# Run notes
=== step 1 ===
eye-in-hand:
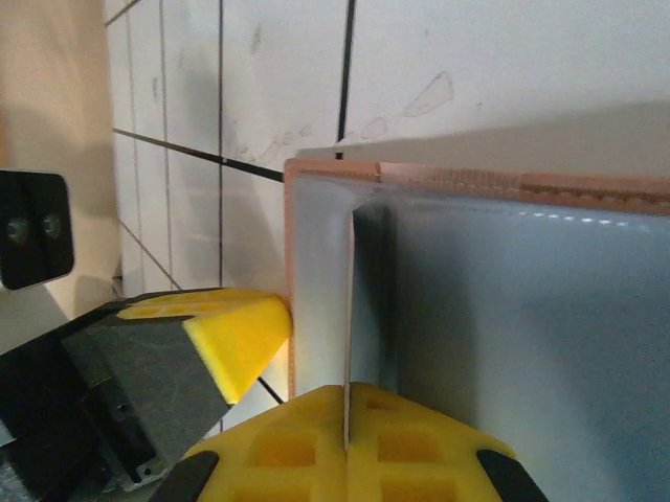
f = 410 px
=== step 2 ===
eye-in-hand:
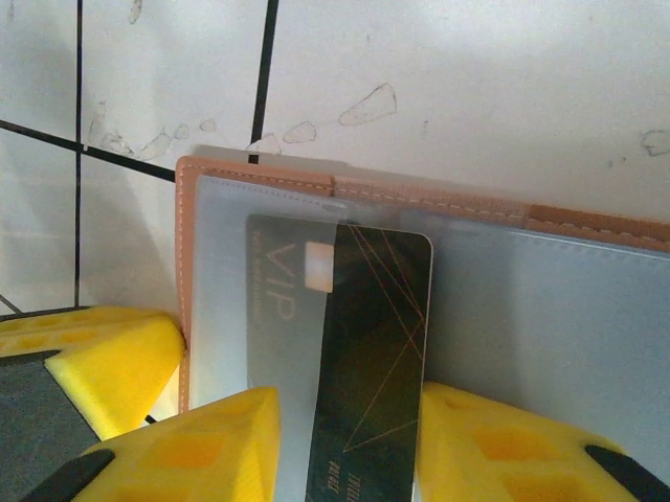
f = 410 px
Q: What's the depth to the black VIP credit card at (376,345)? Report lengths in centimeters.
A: 8.5
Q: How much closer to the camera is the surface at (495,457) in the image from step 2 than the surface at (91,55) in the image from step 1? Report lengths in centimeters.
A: 41.2
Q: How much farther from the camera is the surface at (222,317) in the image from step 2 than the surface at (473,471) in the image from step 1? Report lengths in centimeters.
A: 6.2
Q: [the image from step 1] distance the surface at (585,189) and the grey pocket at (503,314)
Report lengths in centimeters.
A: 2.8
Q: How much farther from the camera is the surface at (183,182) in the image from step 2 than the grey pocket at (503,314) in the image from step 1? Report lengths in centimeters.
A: 4.5
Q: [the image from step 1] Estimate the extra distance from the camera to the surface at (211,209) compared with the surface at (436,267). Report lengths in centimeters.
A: 13.2
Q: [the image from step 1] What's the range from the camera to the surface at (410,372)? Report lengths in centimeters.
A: 10.8
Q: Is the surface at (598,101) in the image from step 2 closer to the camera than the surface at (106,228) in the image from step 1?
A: Yes.
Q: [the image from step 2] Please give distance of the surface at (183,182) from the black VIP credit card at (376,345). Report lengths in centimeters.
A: 8.3
